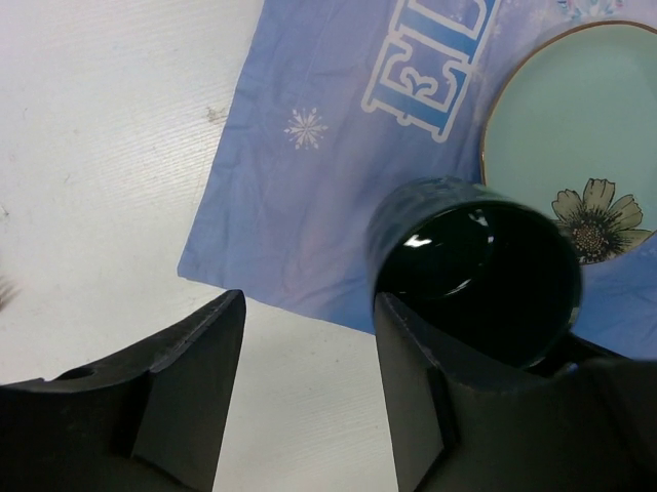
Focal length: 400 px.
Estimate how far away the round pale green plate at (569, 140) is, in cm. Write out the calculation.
Real span: about 16.5 cm
Opposite edges: (569, 31), (569, 231)
Span in pixels = 231 - 31 = 200 px
Depth = focal length * real span / span in pixels = 400 * 16.5 / 200 = 33.0 cm
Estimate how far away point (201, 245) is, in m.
0.346
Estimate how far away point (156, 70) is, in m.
0.307
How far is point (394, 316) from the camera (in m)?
0.114
